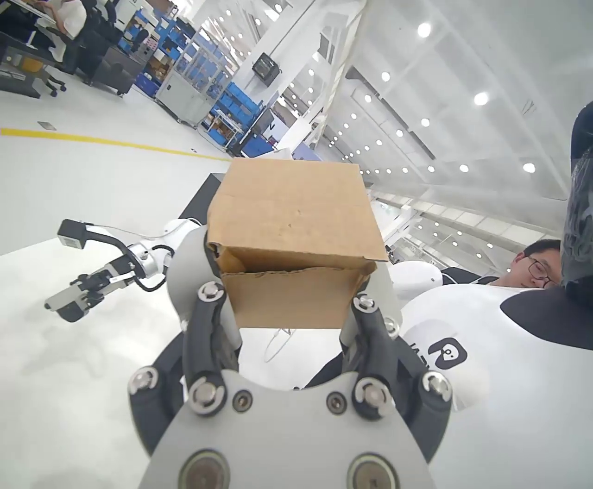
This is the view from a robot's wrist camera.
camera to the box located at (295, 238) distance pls Looks like 3.9 inches.
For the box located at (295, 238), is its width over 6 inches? No
